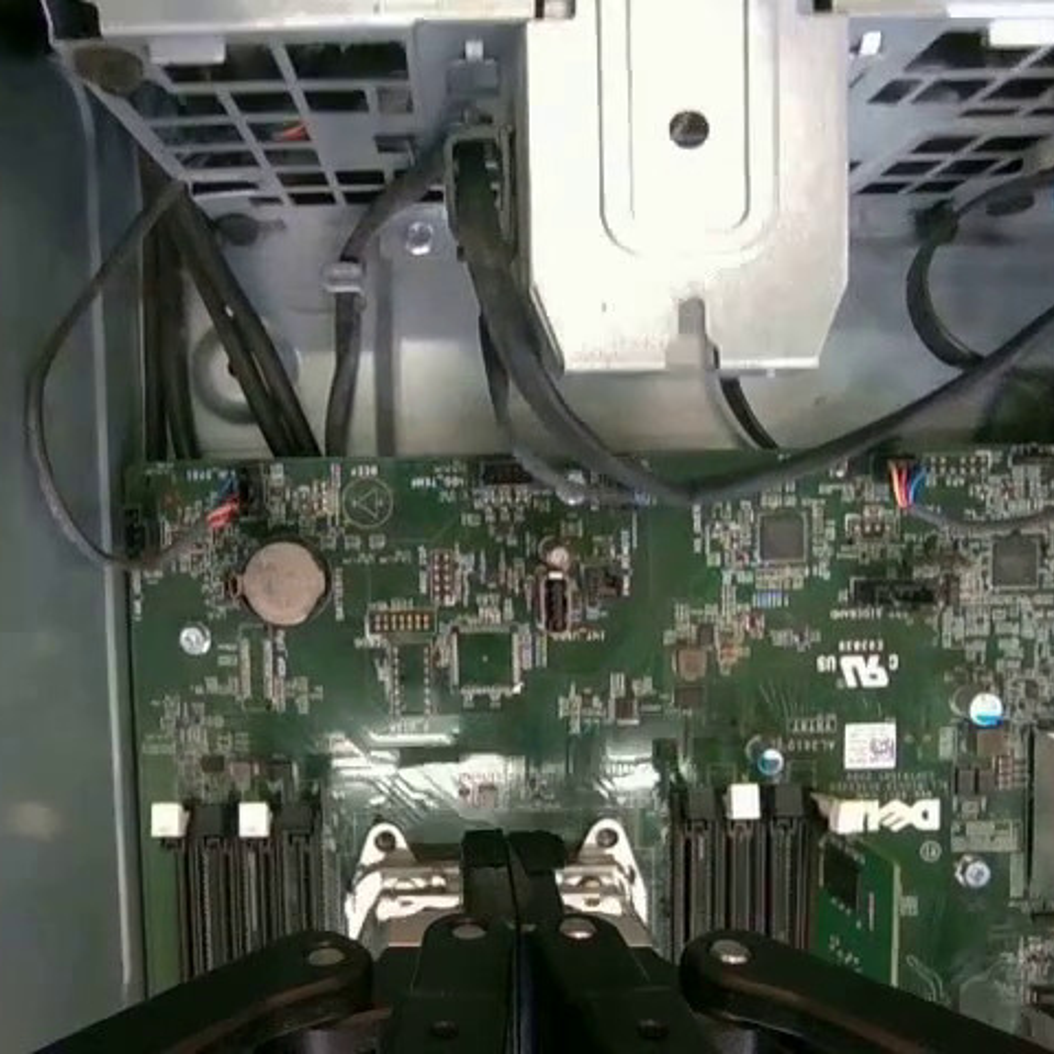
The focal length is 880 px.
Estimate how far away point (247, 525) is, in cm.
21.6
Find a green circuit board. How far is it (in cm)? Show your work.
Location: (510, 657)
Edge pixels: (133, 705), (1030, 753)
Apparent size = sqrt((1030 - 133)**2 + (753 - 705)**2) = 898 px
Actual size ~ 22.6 cm
Distance = focal length * actual size / apparent size = 880 * 22.6 / 898 = 22.1 cm
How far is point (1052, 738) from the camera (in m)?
0.210
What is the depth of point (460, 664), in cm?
21.7
